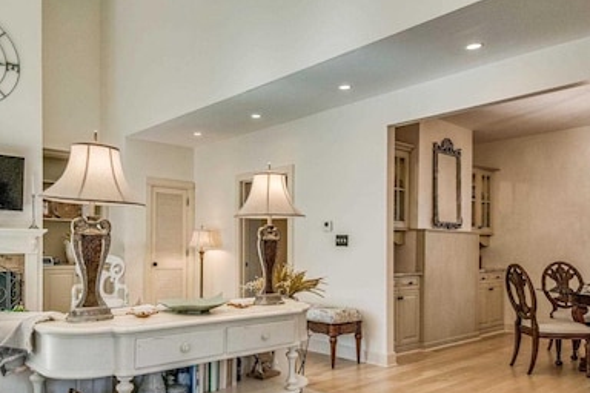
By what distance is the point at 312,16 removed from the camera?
4.46 meters

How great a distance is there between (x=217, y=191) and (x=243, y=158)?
2.46 ft

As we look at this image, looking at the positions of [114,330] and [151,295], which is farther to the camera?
[151,295]

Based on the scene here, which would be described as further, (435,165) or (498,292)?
(498,292)

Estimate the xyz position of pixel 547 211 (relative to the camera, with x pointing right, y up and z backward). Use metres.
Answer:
(3.60, -0.24, -7.39)

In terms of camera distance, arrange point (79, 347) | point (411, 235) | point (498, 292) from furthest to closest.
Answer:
point (498, 292)
point (411, 235)
point (79, 347)

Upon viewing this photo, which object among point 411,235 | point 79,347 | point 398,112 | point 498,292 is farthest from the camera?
point 498,292

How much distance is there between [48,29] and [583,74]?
6.68 metres

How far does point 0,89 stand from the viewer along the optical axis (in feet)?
19.3

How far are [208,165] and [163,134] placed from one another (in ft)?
2.91

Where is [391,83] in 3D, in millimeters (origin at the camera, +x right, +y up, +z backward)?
(894, 1049, -4909)

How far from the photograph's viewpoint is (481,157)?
8292 millimetres

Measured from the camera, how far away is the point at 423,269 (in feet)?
19.1

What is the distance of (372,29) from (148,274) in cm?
475

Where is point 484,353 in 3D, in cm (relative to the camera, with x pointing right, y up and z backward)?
(213, -179, -560)

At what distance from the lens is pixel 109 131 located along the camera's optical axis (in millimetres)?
7345

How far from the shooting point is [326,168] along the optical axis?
577 centimetres

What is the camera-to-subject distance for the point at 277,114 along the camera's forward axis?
19.5 ft

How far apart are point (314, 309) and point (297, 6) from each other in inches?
114

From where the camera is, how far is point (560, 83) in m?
4.00

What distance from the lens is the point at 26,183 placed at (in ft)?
19.4

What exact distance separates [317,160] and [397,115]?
1.14 metres

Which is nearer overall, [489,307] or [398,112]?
[398,112]
